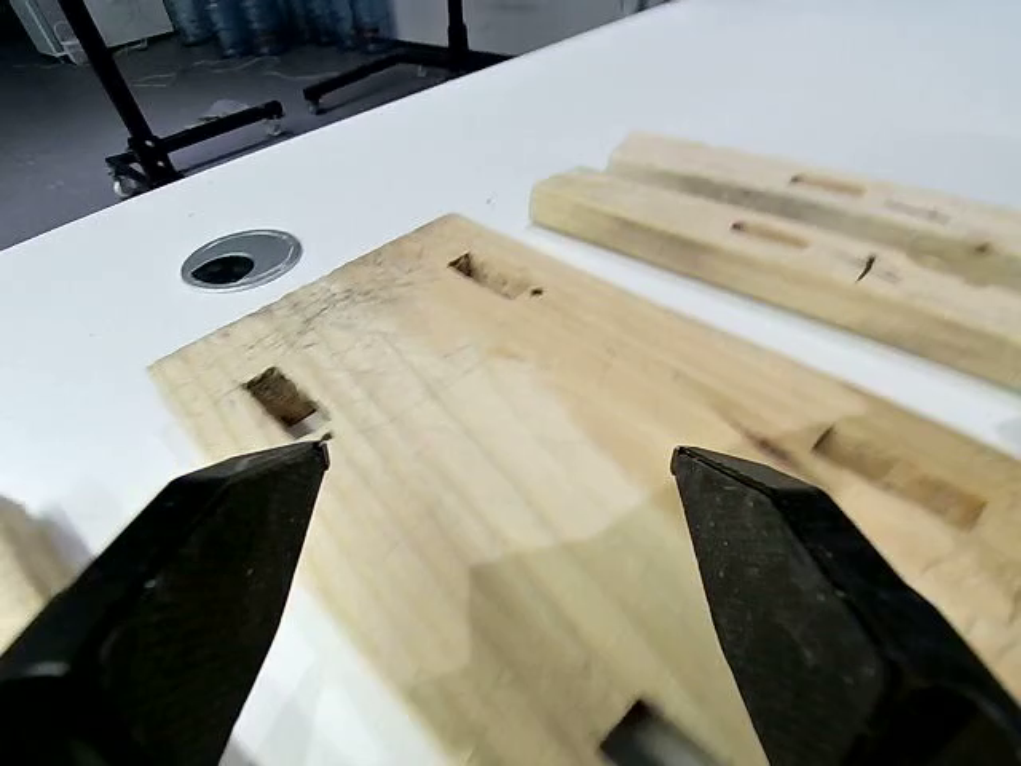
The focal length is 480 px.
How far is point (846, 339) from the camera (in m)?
0.193
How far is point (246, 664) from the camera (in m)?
0.070
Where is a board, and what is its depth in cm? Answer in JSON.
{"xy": [884, 294], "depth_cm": 17.8}
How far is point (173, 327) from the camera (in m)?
0.227
